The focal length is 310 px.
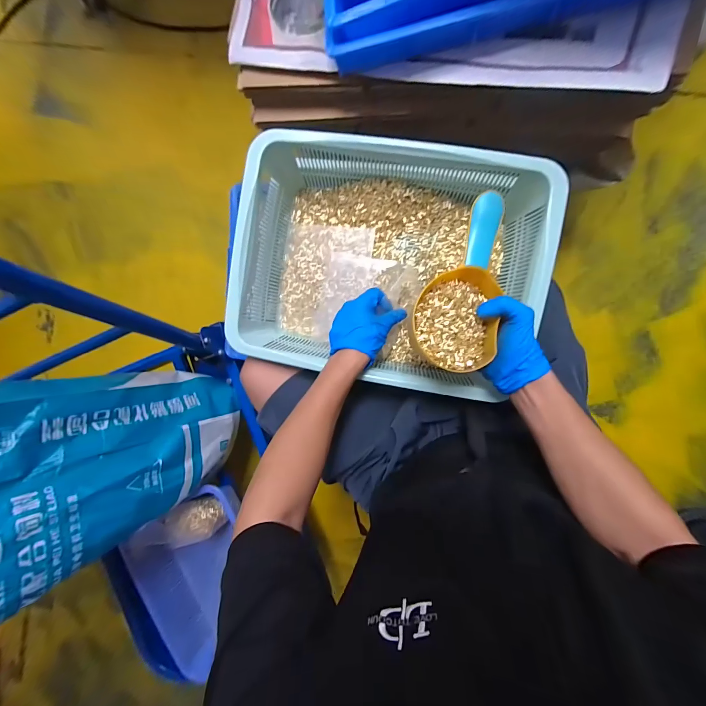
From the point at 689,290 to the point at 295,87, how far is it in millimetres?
884

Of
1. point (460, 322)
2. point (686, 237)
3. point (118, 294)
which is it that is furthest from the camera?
point (118, 294)

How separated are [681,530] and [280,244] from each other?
2.008 ft

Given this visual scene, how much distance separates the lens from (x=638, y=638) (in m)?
0.193

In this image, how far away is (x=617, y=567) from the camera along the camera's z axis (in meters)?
0.255

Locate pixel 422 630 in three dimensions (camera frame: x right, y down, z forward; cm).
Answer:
(5.0, 20.0, 22.7)

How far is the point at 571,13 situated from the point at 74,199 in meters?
1.124

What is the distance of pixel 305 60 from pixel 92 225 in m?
0.789

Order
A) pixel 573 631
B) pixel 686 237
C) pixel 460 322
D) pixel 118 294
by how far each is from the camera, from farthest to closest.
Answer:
1. pixel 118 294
2. pixel 686 237
3. pixel 460 322
4. pixel 573 631

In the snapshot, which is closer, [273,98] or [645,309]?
[273,98]

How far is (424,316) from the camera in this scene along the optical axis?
36.6 centimetres

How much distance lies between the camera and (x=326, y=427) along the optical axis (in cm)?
37.4

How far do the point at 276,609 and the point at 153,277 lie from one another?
2.948 feet

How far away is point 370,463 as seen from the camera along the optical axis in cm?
47.3

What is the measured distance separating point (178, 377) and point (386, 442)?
442 mm

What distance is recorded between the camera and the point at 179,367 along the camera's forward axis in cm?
68.6

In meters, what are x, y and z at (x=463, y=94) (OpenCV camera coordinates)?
(0.147, -0.346, 0.421)

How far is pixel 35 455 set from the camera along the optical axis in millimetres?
434

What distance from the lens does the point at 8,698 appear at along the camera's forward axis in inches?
40.40

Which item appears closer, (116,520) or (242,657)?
(242,657)

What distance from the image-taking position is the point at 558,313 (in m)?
0.488

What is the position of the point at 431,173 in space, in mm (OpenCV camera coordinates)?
(115, -265, 464)
